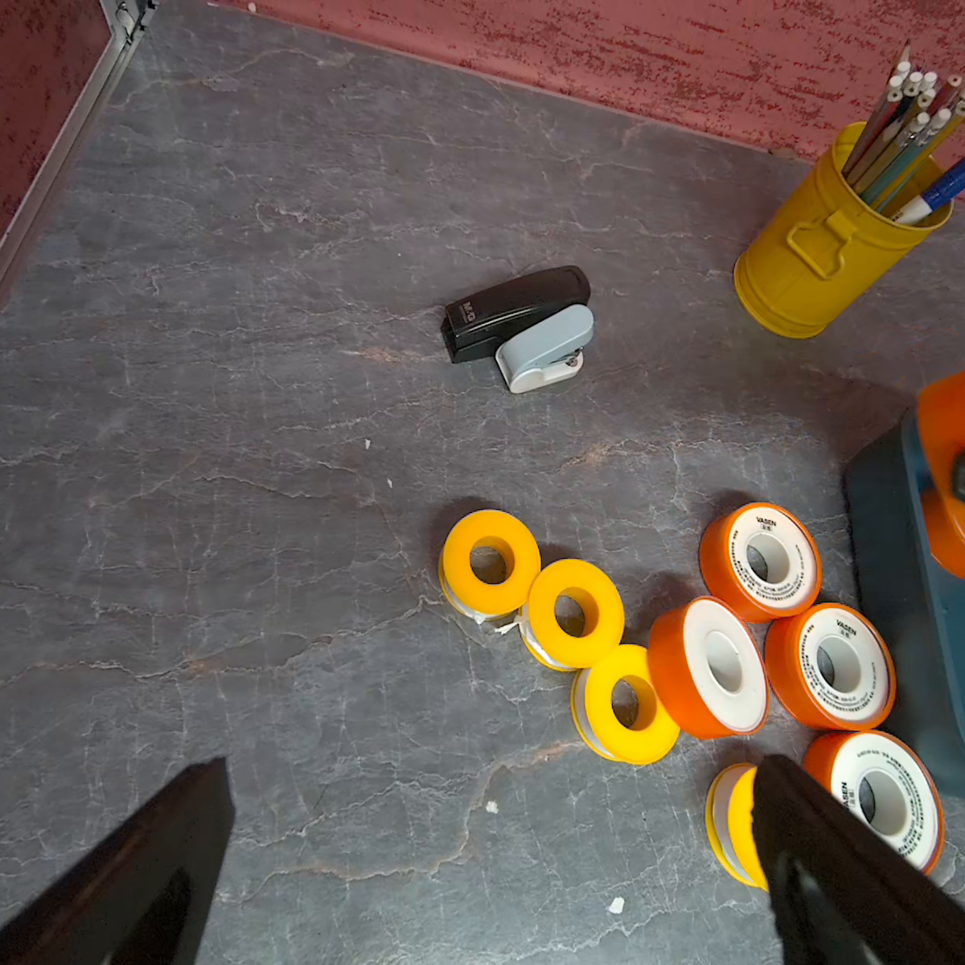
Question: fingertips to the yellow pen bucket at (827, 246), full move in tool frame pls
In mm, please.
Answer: right 241, up 52, forward 348

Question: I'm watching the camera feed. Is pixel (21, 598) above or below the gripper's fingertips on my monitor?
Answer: above

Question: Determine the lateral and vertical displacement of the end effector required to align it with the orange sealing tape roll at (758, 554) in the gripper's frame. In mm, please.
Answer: right 190, down 127

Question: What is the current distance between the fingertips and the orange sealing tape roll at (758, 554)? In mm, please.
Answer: 341

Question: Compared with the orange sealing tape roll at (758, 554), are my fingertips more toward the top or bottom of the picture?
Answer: bottom

